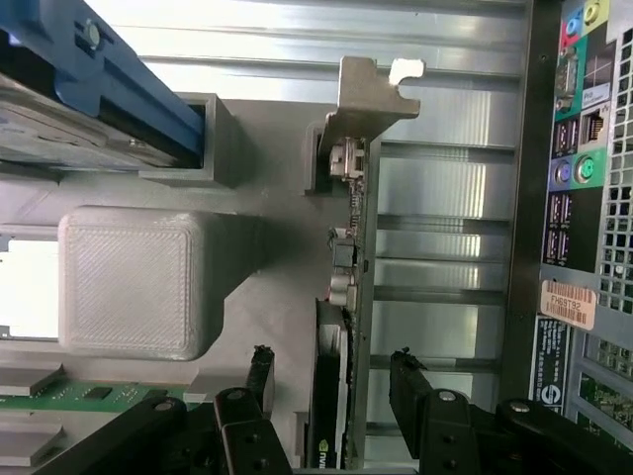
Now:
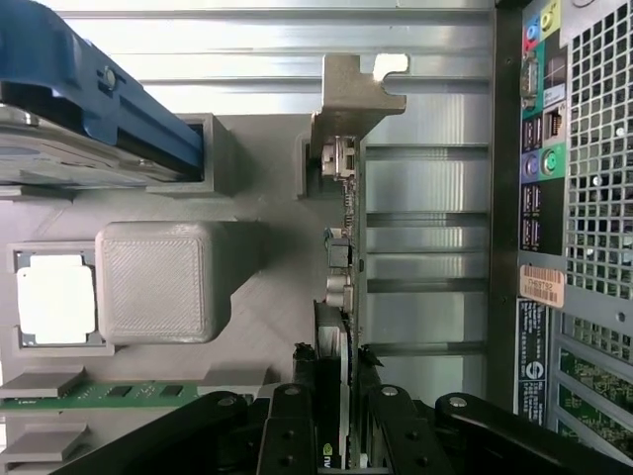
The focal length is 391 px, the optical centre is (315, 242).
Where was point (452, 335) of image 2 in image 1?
[462, 351]
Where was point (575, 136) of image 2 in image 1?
[619, 141]
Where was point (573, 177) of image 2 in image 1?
[613, 187]
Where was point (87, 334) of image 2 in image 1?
hidden
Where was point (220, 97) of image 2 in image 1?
[226, 79]
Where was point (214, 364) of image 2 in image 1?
[203, 369]
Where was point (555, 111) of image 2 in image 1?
[595, 113]
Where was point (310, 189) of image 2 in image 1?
[318, 185]
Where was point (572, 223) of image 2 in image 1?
[609, 237]
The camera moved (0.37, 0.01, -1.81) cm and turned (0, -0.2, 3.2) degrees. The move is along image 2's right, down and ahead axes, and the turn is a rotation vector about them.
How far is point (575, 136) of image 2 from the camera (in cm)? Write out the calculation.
Same point in image 1: (619, 141)
Lens distortion: small
Without the rotation = (619, 141) rotated by (0, 0.2, -3.2) degrees = (615, 124)
Parallax in x = 615 − 575 = 40 px
Pixels from centre = 615 − 315 = 300 px
Depth = (focal length × move right − pixels from centre × move ahead) / parallax = (391 × 0.37 − 300 × (-1.81)) / 40 = (144.67 − (-543)) / 40 = 687.67 / 40 = 17.2 cm
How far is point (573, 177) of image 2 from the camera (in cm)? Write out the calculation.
Same point in image 1: (613, 187)
Lens distortion: small
Without the rotation = (613, 187) rotated by (0, 0.2, -3.2) degrees = (612, 170)
Parallax in x = 612 − 573 = 39 px
Pixels from centre = 612 − 315 = 297 px
Depth = (focal length × move right − pixels from centre × move ahead) / parallax = (391 × 0.37 − 297 × (-1.81)) / 39 = (144.67 − (-537.57)) / 39 = 682.24 / 39 = 17.5 cm
